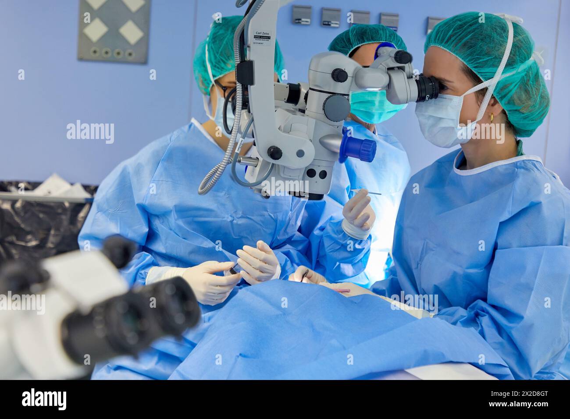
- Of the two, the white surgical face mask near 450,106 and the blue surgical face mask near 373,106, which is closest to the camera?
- the white surgical face mask
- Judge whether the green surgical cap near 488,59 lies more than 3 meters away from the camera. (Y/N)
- N
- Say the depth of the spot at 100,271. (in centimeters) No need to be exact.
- 82 centimeters
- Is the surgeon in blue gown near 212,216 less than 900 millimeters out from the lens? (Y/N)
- N
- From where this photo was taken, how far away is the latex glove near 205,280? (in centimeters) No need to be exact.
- 142 centimeters
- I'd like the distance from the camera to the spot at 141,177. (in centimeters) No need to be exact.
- 156 centimeters
